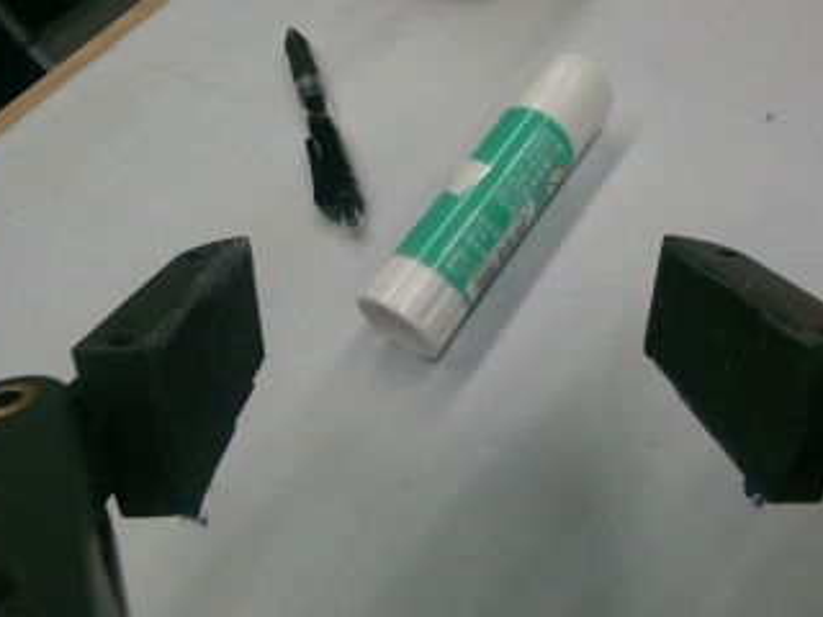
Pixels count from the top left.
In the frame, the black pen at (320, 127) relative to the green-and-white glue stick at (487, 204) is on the left.
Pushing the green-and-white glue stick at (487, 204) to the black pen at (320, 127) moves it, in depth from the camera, farther
